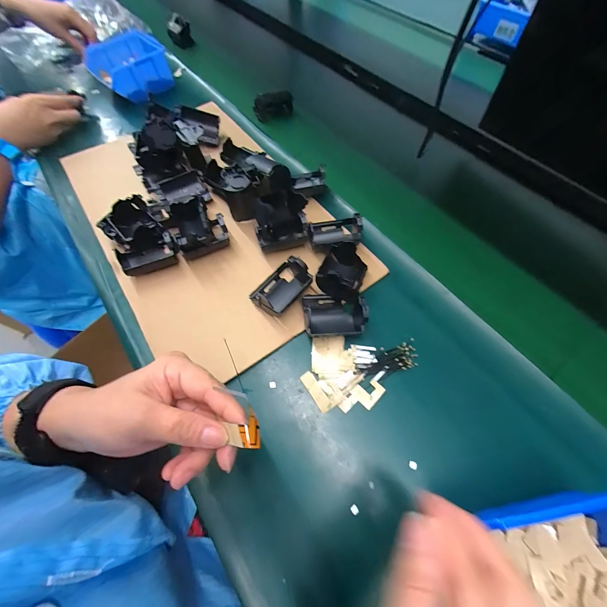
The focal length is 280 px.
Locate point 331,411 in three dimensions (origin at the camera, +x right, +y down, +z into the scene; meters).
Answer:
(0.030, 0.115, 0.295)

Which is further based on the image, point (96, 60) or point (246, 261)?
point (96, 60)

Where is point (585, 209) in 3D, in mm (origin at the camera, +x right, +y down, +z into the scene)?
(464, -155, 457)

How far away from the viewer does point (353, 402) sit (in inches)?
11.70

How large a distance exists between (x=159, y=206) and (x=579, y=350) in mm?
616

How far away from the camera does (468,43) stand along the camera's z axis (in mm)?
723

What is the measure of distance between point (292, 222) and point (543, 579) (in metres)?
0.43

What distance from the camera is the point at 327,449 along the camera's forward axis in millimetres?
281

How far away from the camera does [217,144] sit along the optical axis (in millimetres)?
500

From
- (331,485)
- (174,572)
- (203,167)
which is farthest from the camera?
(203,167)

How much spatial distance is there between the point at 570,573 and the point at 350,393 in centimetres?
20.8

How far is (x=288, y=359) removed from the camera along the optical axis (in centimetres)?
32.3

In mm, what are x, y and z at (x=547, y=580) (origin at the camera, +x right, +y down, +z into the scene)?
(187, 211, 212)

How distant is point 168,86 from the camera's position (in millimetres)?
612

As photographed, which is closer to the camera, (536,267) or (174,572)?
(174,572)

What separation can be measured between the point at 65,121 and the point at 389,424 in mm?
745

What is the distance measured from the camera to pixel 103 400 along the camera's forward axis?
0.593 ft

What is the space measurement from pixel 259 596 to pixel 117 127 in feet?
2.51

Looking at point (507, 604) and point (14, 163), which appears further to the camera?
point (14, 163)

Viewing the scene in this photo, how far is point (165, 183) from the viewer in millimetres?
424

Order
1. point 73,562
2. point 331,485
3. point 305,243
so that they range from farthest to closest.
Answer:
1. point 305,243
2. point 331,485
3. point 73,562

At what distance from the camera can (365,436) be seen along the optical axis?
28.3cm

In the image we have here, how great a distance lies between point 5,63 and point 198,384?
1.11 metres
